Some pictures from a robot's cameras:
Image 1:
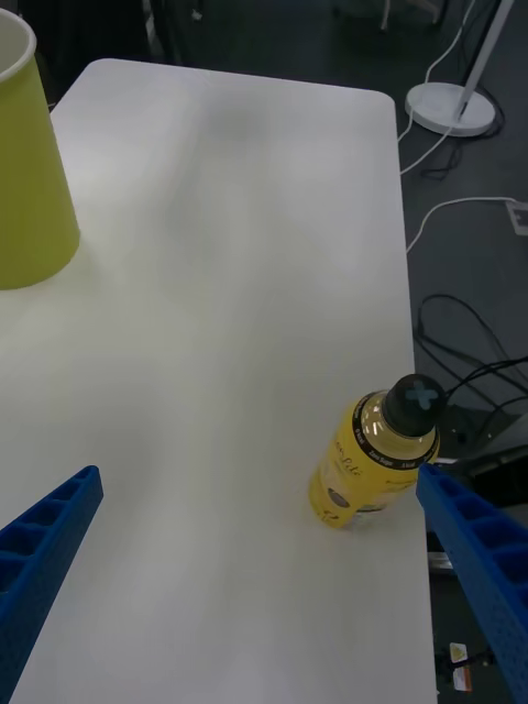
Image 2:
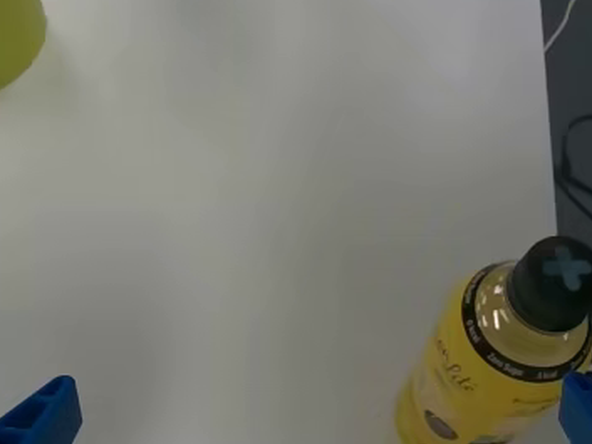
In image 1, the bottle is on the right.
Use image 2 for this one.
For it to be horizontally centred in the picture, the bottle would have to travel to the left.
